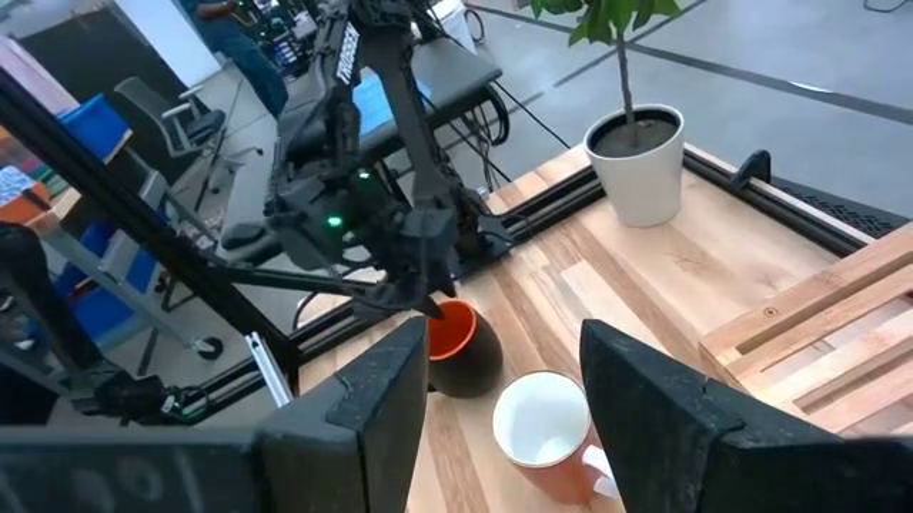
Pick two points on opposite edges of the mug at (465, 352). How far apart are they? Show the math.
Real size ≈ 11.9 cm
Edge pixels: (462, 302), (468, 397)
Size in pixels = sqrt((468 - 462)^2 + (397 - 302)^2) = 95 px
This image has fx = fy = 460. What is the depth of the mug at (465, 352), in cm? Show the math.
Distance from the camera = focal length * real size / size in pixels = 460 * 11.9 / 95 = 57.6 cm
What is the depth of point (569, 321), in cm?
63.6
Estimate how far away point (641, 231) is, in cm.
69.9
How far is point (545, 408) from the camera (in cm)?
42.9
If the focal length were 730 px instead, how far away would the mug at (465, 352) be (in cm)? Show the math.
Distance from the camera = focal length * real size / size in pixels = 730 * 11.9 / 95 = 91.4 cm
